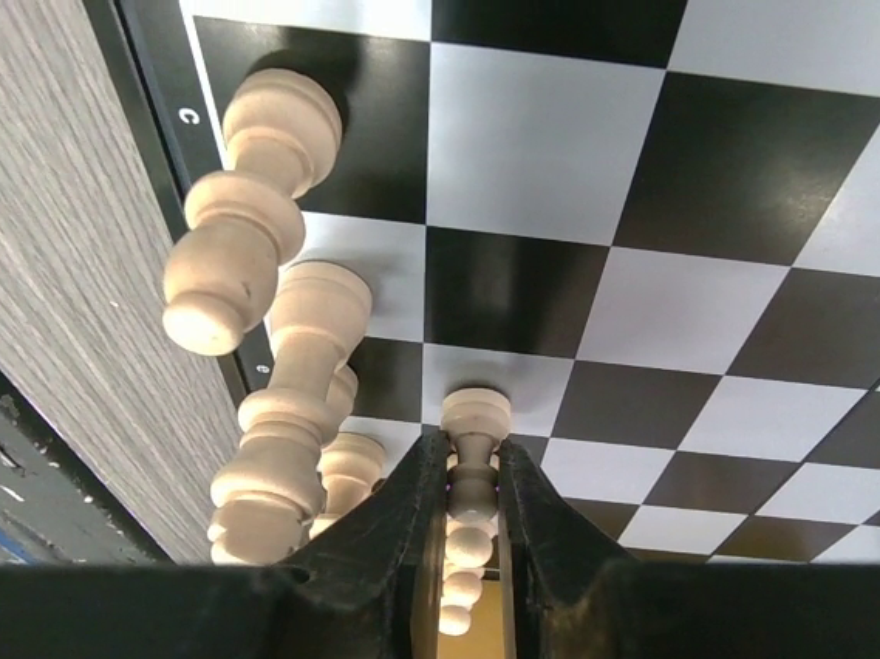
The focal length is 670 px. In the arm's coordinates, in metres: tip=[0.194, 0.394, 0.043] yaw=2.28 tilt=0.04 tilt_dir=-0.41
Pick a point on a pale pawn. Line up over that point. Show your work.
Pale pawn: at (475, 415)
Going straight down, the gripper lands at: (471, 449)
Offset right in the image ≈ 0.001 m
Offset up in the image ≈ 0.002 m
Image right, in the arm's axes = (cos(yaw), sin(yaw)) = (cos(2.28), sin(2.28)) = (-0.651, 0.759)
Image up, in the arm's axes = (-sin(yaw), cos(yaw)) = (-0.759, -0.651)
Move = offset right × image right + offset up × image up = 0.001 × (-0.651, 0.759) + 0.002 × (-0.759, -0.651) = (-0.002, -0.001) m
Goal = tip + move = (0.194, 0.394) + (-0.002, -0.001) = (0.192, 0.393) m
Distance to move = √((-0.002)² + (-0.001)²) = 0.002 m
Already lined up (within 0.02 m)? 0.002 < 0.02, so yes
